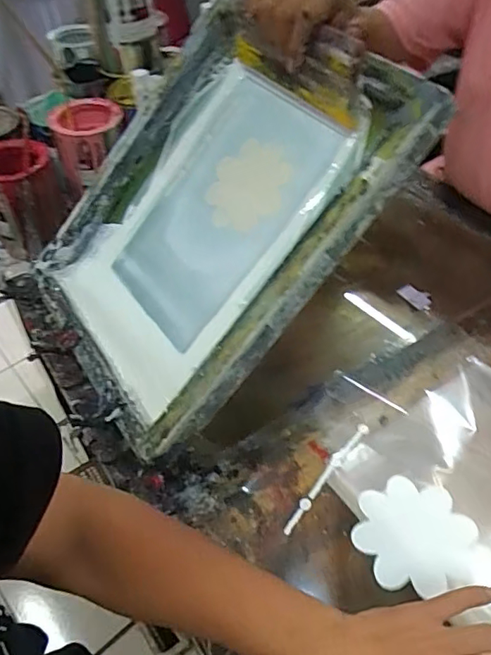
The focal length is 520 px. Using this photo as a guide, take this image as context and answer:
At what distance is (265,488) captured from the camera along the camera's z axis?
0.561 metres

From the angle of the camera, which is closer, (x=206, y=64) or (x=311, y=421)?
(x=311, y=421)

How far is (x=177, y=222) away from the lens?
63.7cm

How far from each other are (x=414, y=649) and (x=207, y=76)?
0.666m

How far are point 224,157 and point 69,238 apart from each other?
9.84 inches

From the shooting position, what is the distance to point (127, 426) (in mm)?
563

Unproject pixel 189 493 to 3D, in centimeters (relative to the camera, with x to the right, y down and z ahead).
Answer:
(-6.1, 17.9, 56.2)

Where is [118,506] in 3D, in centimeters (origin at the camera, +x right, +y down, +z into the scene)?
(-9.1, 12.8, 37.4)

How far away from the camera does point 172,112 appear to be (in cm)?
69.1

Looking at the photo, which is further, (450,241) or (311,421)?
(450,241)

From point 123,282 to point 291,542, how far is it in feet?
1.257

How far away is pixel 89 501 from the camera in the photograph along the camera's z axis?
0.367m

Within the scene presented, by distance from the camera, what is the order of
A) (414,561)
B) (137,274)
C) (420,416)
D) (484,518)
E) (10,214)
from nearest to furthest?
(414,561), (484,518), (420,416), (137,274), (10,214)

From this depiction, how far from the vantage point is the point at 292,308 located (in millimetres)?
509

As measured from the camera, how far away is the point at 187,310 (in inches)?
24.05

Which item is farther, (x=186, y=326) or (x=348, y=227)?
(x=186, y=326)

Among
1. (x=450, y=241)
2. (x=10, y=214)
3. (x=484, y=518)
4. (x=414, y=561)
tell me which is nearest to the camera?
(x=414, y=561)

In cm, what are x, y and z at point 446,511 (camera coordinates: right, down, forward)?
(19.7, 18.0, 50.5)

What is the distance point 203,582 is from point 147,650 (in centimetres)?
83.1

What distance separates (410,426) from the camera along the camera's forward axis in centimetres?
57.9

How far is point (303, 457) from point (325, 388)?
0.288 feet

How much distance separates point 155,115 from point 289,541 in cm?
54.8

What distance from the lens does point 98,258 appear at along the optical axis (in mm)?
719
